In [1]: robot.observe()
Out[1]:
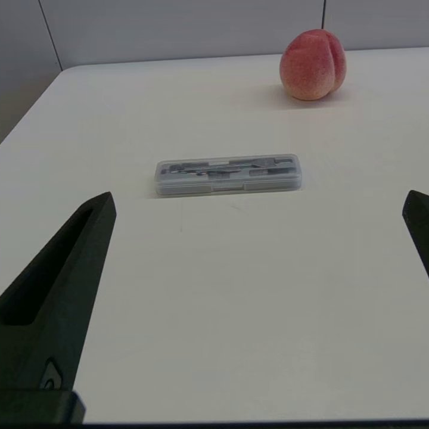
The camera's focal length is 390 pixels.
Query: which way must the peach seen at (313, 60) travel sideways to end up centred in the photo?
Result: Left.
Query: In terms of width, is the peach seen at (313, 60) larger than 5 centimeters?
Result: Yep.
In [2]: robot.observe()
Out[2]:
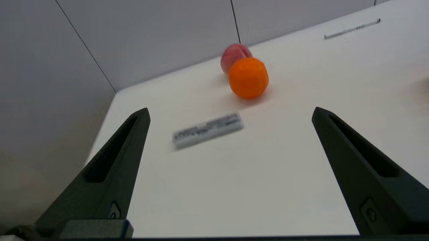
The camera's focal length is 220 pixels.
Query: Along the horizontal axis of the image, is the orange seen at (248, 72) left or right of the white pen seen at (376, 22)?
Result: Left.
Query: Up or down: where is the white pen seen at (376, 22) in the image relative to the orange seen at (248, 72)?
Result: Up.
